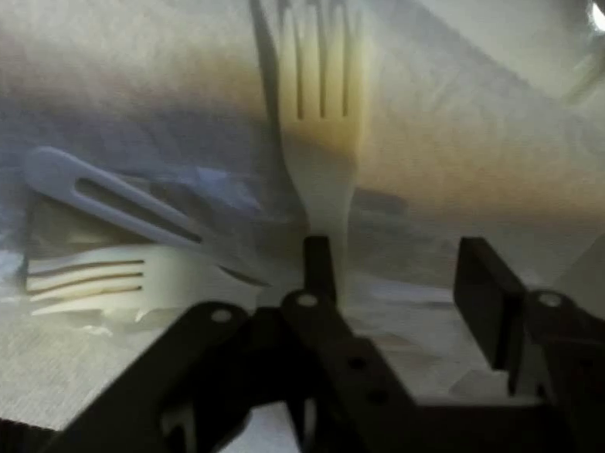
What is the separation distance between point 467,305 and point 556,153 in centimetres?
4.8

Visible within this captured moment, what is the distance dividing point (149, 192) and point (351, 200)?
5.4 cm

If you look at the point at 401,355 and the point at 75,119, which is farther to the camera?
the point at 401,355

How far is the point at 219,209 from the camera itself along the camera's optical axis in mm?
146

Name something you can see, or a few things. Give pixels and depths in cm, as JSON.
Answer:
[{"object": "slotted white utensil", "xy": [100, 196], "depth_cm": 13.7}, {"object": "pale plastic fork", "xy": [324, 130], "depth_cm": 14.0}, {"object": "pale paper sheet", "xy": [62, 83], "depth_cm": 12.3}]

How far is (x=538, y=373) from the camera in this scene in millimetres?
102

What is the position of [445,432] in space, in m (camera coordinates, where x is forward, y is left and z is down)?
(0.086, -0.021, 0.031)

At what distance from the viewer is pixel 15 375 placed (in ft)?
0.505

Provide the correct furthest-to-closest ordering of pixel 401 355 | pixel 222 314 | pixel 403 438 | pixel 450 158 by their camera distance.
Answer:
pixel 401 355, pixel 450 158, pixel 222 314, pixel 403 438

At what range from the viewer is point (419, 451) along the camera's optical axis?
0.076 metres

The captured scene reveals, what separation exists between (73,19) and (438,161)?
3.71 inches

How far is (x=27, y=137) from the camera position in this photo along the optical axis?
12.7 centimetres

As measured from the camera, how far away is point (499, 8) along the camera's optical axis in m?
0.144

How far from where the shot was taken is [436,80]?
0.456 feet

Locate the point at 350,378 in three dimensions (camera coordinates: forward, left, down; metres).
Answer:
(0.093, -0.008, 0.025)

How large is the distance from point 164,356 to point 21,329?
6.8 cm

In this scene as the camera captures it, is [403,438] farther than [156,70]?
No

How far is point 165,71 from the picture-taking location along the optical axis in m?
0.127
